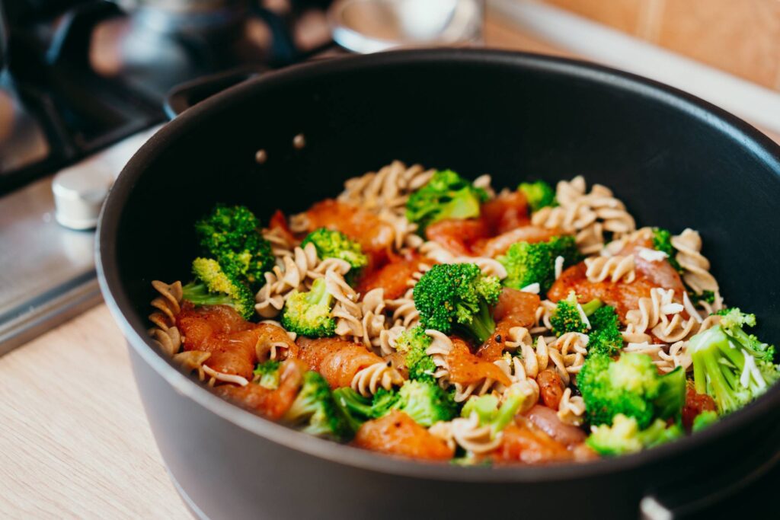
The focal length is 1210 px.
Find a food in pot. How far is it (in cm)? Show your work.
Position in the image: (464, 320)
Opposite edges: (160, 297), (773, 349)
Apparent span = sqrt((773 - 160)**2 + (349 - 297)**2) = 615 px
Physical span ~ 24.9 cm
Distance = focal length * physical span / apparent span = 1210 * 24.9 / 615 = 49.0 cm
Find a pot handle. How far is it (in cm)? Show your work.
Position in the image: (206, 88)
Opposite edges: (163, 106), (265, 67)
Apparent span = sqrt((265 - 163)**2 + (106 - 67)**2) = 109 px
Physical span ~ 4.8 cm
Distance = focal length * physical span / apparent span = 1210 * 4.8 / 109 = 53.3 cm
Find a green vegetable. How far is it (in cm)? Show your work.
Position in the image: (629, 390)
Opposite edges: (577, 383), (684, 396)
Apparent span = sqrt((684 - 577)**2 + (396 - 383)**2) = 108 px
Physical span ~ 3.8 cm
Distance = focal length * physical span / apparent span = 1210 * 3.8 / 108 = 42.6 cm
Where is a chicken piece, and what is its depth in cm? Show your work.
Position in the image: (602, 289)
Opposite edges: (553, 284), (649, 295)
Apparent span = sqrt((649 - 553)**2 + (295 - 284)**2) = 97 px
Physical span ~ 4.1 cm
Distance = focal length * physical span / apparent span = 1210 * 4.1 / 97 = 51.1 cm
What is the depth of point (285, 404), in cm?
42.7
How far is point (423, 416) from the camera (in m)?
0.439
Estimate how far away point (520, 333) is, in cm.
49.0
